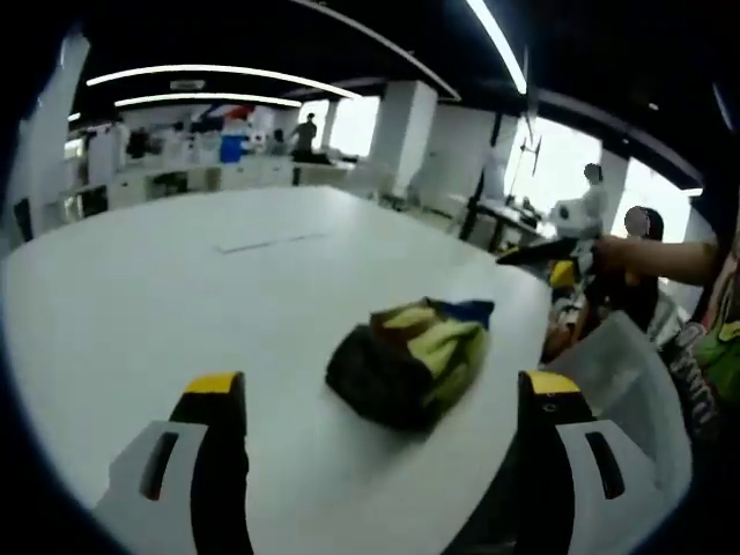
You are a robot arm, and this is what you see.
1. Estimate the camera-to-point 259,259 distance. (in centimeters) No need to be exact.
45
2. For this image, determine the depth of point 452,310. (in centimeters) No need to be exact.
35
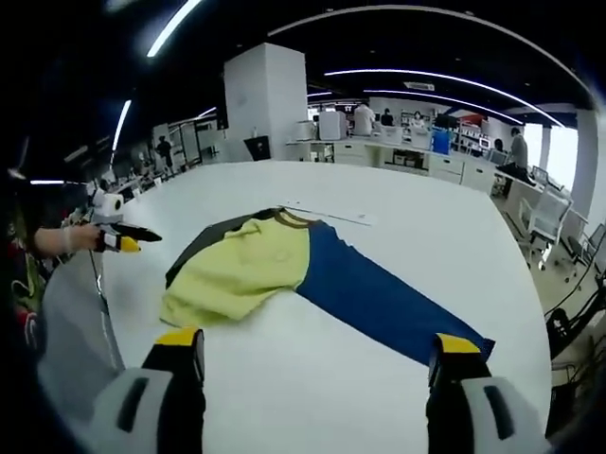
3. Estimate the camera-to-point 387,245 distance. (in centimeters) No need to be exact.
40
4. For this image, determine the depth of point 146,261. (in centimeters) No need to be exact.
39
